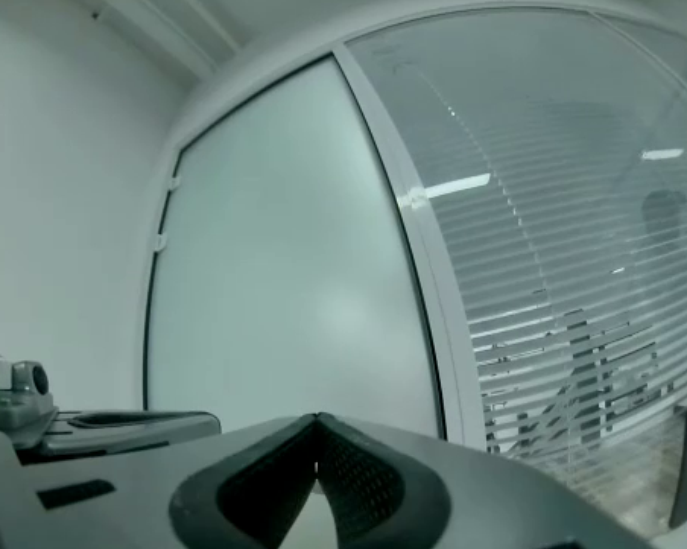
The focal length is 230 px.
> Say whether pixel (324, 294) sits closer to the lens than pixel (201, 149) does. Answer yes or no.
Yes
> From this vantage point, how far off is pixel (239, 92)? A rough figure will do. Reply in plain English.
The estimated depth of pixel (239, 92) from the camera is 93 cm.
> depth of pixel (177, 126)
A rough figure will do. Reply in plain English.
The camera's distance to pixel (177, 126) comes out to 118 cm.
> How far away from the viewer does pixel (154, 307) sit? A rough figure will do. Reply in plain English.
Measured from the camera, pixel (154, 307) is 69 cm away.
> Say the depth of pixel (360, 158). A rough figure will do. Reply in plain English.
From the viewpoint of this photo, pixel (360, 158) is 53 cm away.
